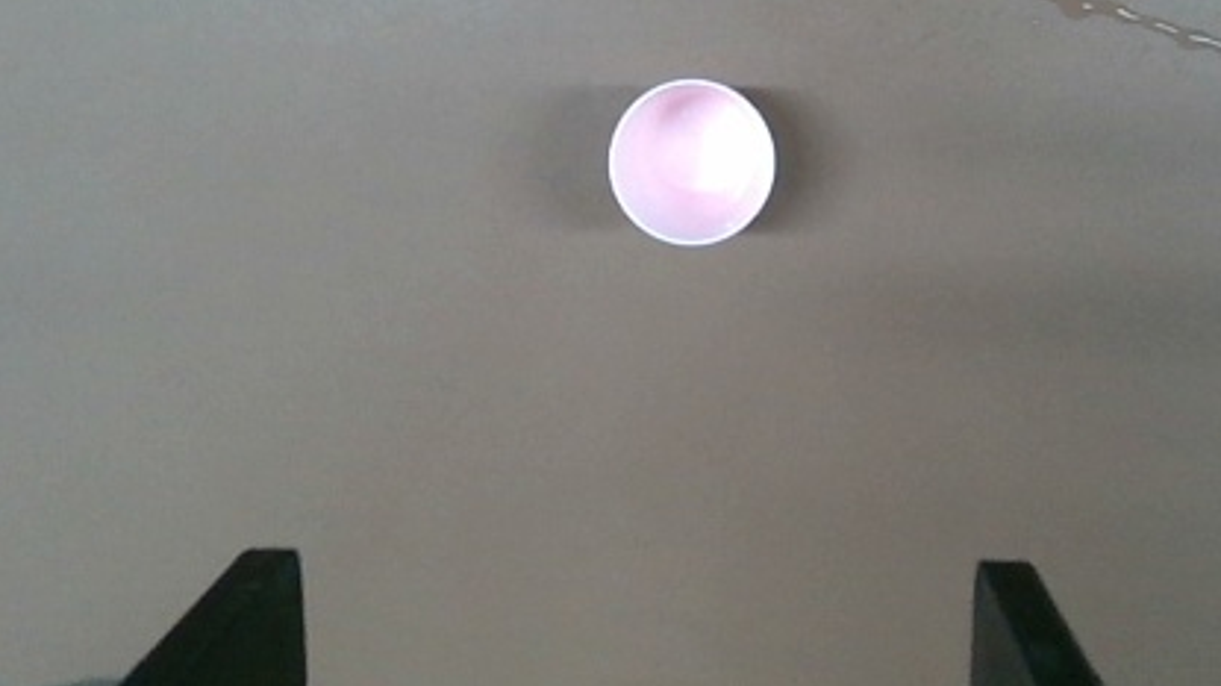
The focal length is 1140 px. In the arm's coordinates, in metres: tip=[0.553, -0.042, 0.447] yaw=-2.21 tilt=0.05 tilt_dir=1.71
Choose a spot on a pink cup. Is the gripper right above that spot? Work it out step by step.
Pink cup: at (695, 160)
Spot straight below the gripper: (722, 212)
Offset right in the image ~ -0.014 m
Offset up in the image ~ 0.023 m
Image right, in the arm's axes = (cos(yaw), sin(yaw)) = (cos(-2.21), sin(-2.21)) = (-0.597, -0.803)
Image up, in the arm's axes = (-sin(yaw), cos(yaw)) = (0.803, -0.597)
Move = offset right * image right + offset up * image up = -0.014 * (-0.597, -0.803) + 0.023 * (0.803, -0.597) = (0.027, -0.002) m
Goal = tip + move = (0.553, -0.042) + (0.027, -0.002) = (0.580, -0.044) m
Length of the move = sqrt(0.027**2 + (-0.002)**2) = 0.027 m
Lined up (within 0.02 m)? 0.027 >= 0.02, so no
